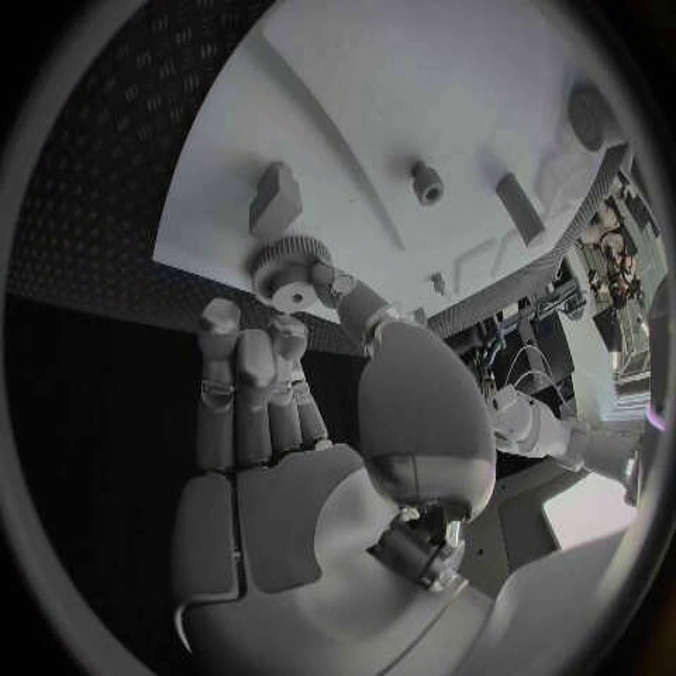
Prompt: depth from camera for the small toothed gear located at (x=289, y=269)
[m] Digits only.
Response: 0.123

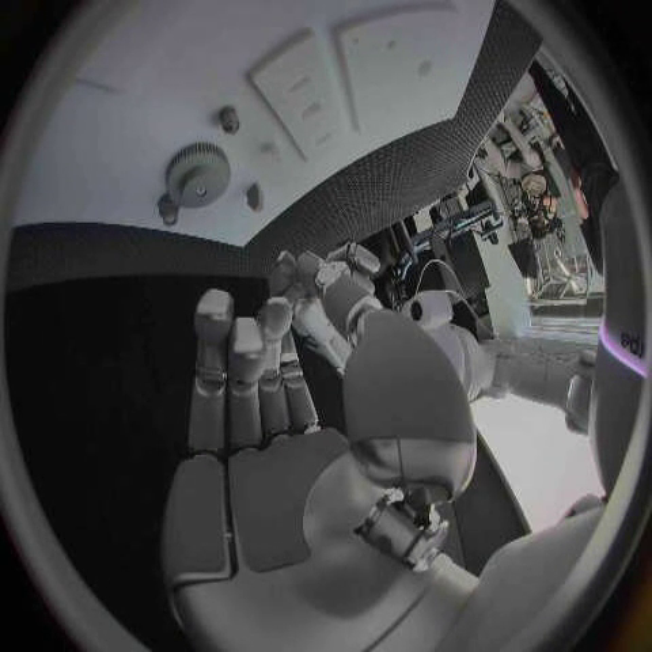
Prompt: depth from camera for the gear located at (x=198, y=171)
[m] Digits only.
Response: 0.114

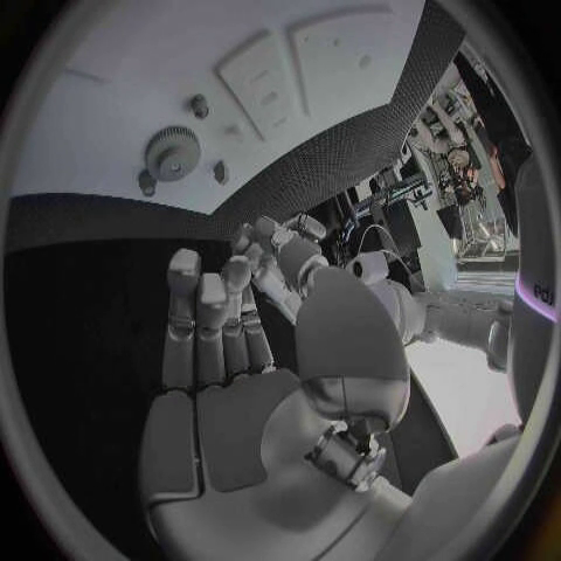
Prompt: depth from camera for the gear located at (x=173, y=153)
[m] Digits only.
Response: 0.120

